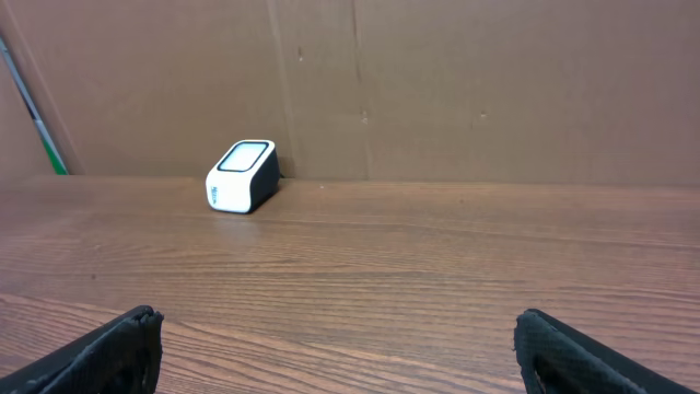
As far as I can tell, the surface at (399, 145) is 61.2 cm from the camera.
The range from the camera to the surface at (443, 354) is 29.9 cm.
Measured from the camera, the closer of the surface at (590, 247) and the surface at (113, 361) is the surface at (113, 361).
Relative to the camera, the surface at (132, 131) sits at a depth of 80.7 cm.
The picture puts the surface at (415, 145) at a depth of 60.4 cm.
